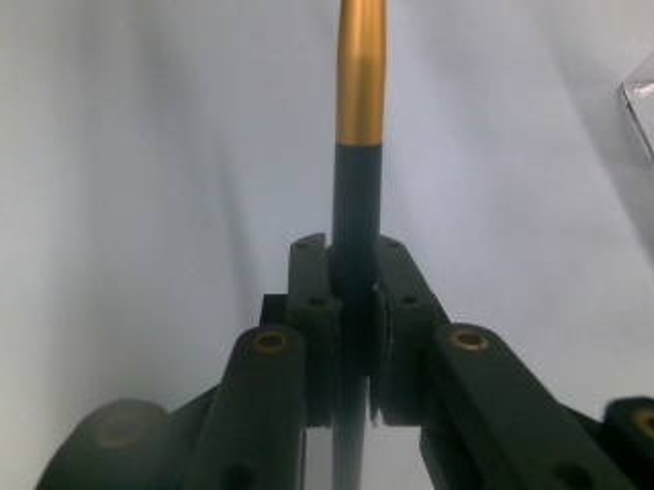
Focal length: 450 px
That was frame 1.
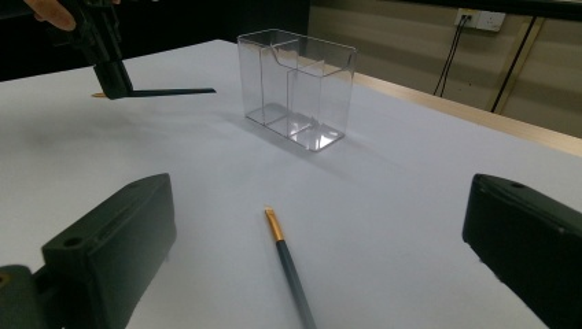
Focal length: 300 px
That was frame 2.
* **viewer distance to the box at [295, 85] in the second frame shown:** 299 mm
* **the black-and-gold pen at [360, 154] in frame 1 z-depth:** 67 mm
